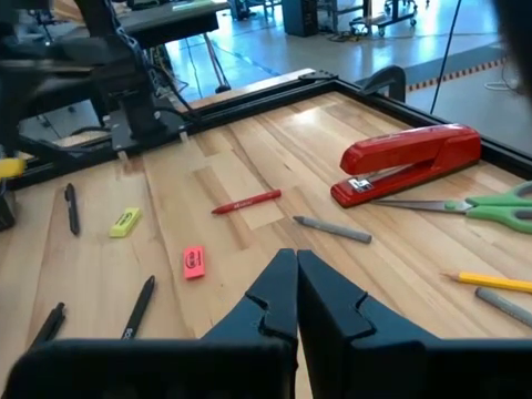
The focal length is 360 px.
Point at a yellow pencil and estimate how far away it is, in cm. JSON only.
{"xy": [528, 289], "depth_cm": 27.8}
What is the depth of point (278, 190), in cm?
44.4
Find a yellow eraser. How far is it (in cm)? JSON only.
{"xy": [125, 222], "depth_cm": 44.3}
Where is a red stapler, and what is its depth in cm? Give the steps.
Pixel: (412, 161)
Endpoints: (395, 133), (412, 186)
Size in pixels = sqrt((412 - 395)^2 + (186 - 133)^2) = 56 px
Physical size: about 6.3 cm
Distance = focal length * physical size / size in pixels = 360 * 6.3 / 56 = 40.5 cm
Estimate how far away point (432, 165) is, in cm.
40.8
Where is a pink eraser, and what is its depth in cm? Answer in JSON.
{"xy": [193, 263], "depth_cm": 36.2}
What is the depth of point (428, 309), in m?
0.282
